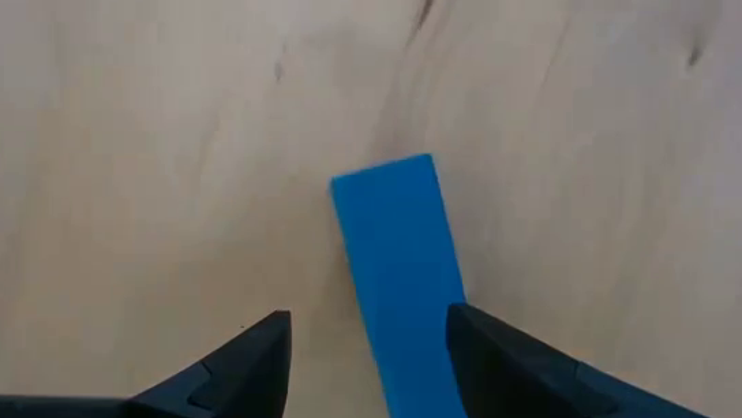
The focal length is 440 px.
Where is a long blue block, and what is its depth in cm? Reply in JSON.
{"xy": [386, 197], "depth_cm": 12.9}
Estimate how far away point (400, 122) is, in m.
0.140
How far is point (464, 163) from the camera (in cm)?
14.3
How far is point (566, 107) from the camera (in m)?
0.144
